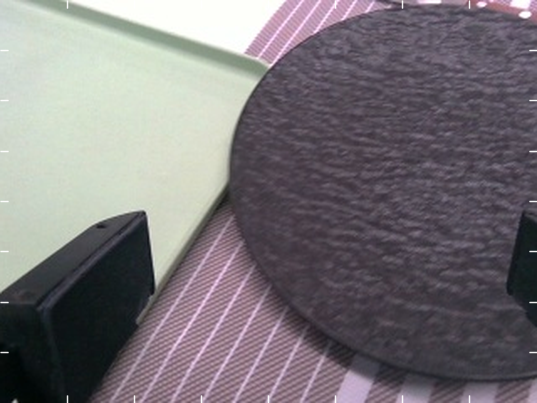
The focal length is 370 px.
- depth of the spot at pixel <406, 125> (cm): 19.5
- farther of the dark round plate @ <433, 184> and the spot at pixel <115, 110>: spot at pixel <115, 110>
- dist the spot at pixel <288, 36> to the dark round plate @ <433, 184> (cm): 15.3
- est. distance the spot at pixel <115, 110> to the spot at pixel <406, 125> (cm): 19.1
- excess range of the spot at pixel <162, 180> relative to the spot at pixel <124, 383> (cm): 4.8
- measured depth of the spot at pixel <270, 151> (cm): 19.5
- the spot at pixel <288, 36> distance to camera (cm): 26.0
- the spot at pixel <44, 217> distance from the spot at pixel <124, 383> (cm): 11.3
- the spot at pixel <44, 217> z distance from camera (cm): 22.6
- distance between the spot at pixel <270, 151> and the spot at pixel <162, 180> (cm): 7.2
